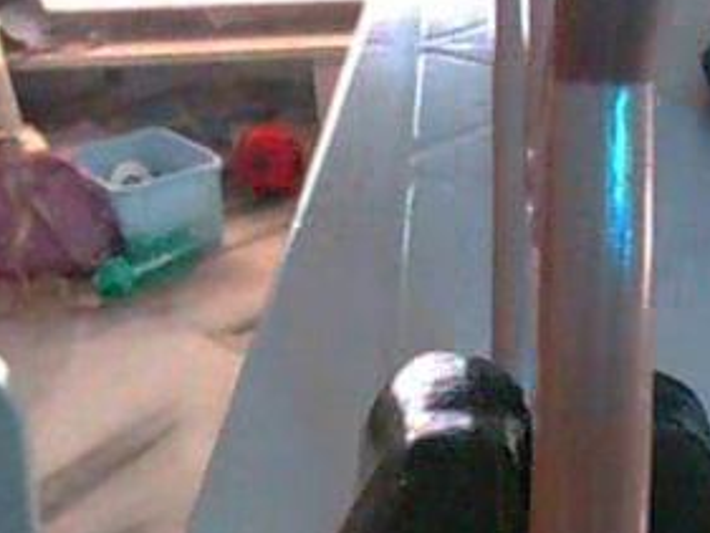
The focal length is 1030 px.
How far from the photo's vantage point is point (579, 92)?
6.2cm

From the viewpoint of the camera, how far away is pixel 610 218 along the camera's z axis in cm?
6.0

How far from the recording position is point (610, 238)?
0.197 ft

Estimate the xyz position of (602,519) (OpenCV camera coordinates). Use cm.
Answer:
(1.5, 1.5, 5.8)

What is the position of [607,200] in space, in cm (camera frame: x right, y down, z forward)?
(1.5, -0.4, 6.0)

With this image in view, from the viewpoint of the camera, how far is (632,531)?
0.192 feet

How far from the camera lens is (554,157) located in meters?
0.062

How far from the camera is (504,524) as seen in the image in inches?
2.57

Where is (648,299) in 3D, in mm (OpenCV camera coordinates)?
(18, 2, 61)

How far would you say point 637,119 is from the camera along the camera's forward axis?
62 mm

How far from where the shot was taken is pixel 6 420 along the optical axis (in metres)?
0.444

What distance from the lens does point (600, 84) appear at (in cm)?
6.2
